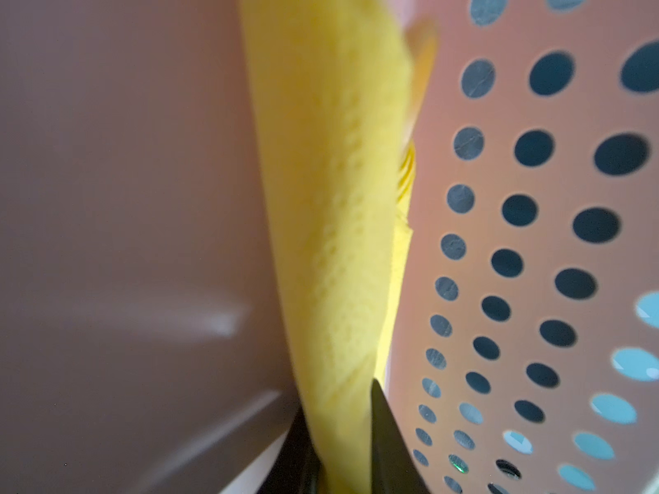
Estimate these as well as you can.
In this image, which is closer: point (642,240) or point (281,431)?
Point (642,240)

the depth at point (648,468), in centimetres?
7.2 centimetres

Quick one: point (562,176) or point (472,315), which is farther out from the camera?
Point (472,315)

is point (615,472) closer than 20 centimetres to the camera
Yes

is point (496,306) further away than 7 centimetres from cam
Yes

